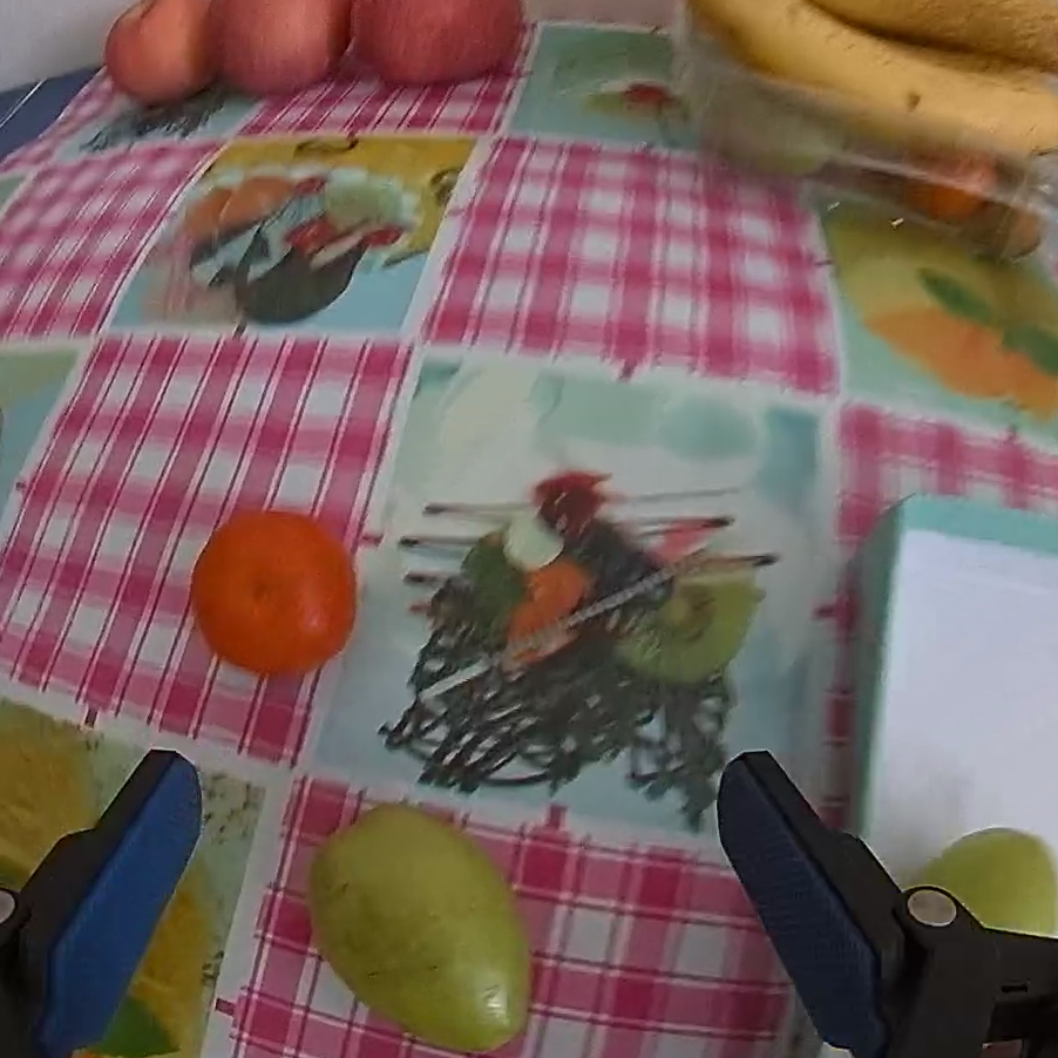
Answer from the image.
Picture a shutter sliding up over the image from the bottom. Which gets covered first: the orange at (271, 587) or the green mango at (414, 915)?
The green mango
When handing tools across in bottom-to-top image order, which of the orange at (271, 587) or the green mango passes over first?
The green mango
